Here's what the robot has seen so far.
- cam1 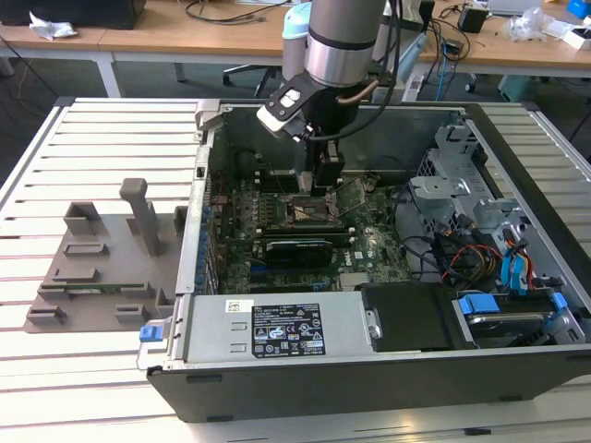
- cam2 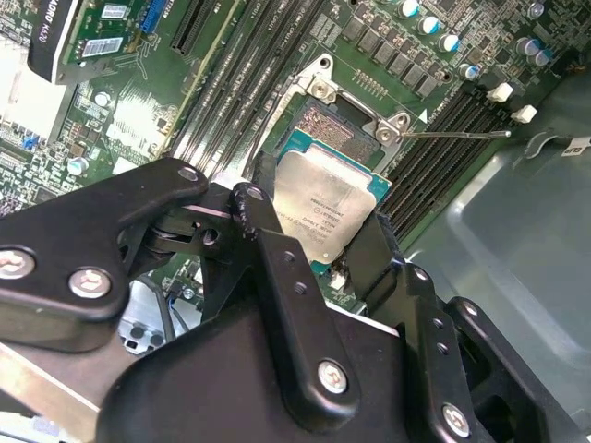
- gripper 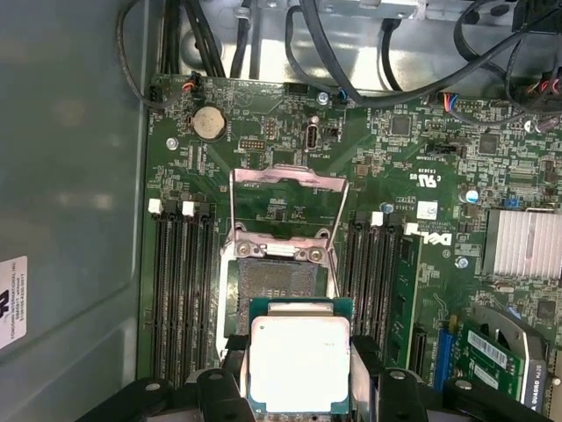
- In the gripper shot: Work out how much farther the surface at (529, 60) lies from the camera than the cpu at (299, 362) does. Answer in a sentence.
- The depth of the surface at (529, 60) minus the depth of the cpu at (299, 362) comes out to 8.8 centimeters.
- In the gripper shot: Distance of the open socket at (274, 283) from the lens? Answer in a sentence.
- The scene depth at the open socket at (274, 283) is 22.9 centimeters.
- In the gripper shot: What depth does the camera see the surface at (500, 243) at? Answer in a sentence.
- The surface at (500, 243) has a depth from the camera of 21.9 centimeters.
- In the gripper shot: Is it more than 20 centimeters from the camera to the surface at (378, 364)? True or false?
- false
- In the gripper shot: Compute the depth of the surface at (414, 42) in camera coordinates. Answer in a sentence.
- From the lens, the surface at (414, 42) is about 23.6 centimeters away.
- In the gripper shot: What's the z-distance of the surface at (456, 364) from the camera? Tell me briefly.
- The depth of the surface at (456, 364) is 21.6 centimeters.
